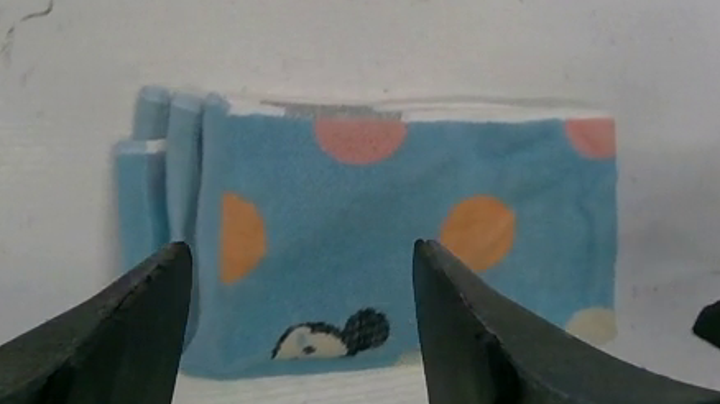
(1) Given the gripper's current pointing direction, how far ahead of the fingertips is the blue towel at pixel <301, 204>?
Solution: 4.0 in or so.
